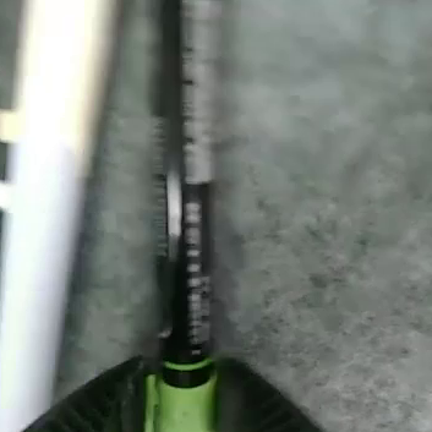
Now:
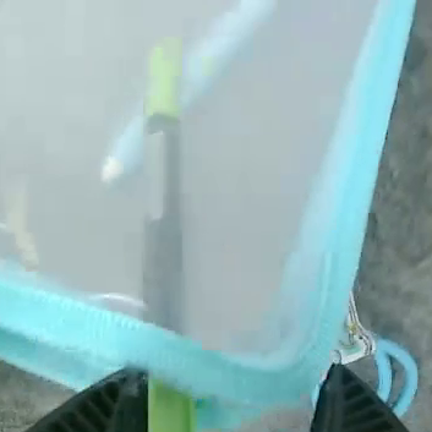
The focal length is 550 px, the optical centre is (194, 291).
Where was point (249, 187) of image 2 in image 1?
out of view
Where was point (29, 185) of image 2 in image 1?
out of view
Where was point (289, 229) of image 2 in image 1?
out of view
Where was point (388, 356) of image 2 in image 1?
out of view
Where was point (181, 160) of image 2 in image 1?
out of view
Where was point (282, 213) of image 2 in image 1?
out of view
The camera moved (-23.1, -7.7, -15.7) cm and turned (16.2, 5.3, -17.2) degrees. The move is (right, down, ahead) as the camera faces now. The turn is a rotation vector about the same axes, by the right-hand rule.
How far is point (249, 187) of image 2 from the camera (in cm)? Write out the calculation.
Same point in image 1: out of view, so can't triangulate
Depth by eye ≈ 22.7 cm
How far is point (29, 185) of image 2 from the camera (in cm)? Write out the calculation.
Same point in image 1: out of view, so can't triangulate
Depth by eye ≈ 24.2 cm
